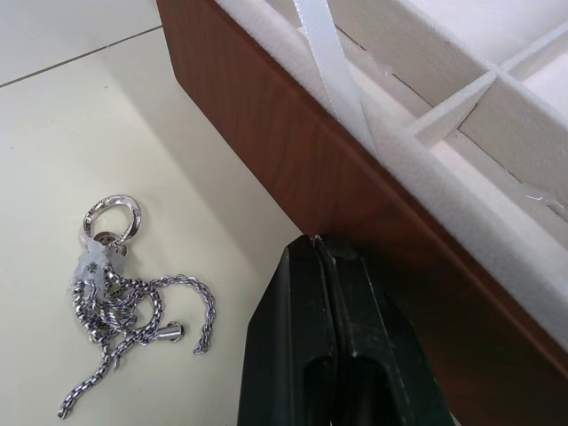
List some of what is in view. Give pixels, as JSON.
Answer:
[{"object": "chains", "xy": [114, 297]}]

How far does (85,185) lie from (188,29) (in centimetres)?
6.5

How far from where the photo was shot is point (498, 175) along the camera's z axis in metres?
0.124

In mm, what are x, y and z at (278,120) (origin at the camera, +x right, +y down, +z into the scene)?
(-1, -22, 85)

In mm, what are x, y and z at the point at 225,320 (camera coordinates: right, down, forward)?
(-18, 34, 107)

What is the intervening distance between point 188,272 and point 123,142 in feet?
0.196

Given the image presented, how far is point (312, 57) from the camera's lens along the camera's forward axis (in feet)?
0.222

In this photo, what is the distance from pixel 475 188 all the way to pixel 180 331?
109 millimetres

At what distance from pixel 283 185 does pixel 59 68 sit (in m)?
0.120

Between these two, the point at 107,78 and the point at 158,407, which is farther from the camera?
the point at 107,78

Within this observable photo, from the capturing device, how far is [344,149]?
0.069 metres

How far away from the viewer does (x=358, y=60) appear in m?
0.147

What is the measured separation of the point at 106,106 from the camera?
0.467 feet

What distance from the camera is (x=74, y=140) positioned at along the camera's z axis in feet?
0.439

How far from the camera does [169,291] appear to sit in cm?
10.9

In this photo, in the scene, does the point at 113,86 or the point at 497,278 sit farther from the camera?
the point at 113,86

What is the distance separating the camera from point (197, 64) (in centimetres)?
11.5

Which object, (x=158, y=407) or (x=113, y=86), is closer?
(x=158, y=407)
